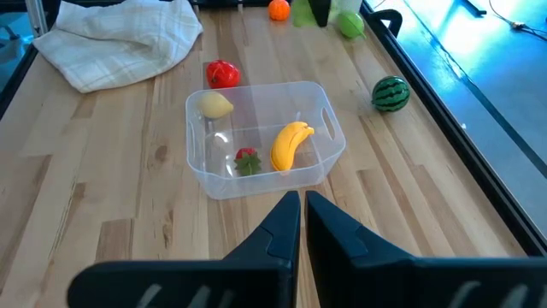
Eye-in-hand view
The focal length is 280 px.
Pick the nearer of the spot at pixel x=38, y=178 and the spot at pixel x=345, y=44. the spot at pixel x=38, y=178
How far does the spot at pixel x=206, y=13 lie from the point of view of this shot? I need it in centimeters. 68.0 centimetres
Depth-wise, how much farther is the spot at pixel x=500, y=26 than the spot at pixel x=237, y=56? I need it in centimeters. 244.5 centimetres
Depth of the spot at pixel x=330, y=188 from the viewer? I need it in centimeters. 41.0 centimetres
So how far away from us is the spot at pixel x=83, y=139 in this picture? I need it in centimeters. 42.6 centimetres
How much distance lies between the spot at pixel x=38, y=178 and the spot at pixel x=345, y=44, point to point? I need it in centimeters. 62.8 centimetres
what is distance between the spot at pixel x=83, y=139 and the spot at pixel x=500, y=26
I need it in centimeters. 404.1 centimetres
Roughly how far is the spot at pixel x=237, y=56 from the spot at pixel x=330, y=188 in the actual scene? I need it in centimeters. 35.1 centimetres
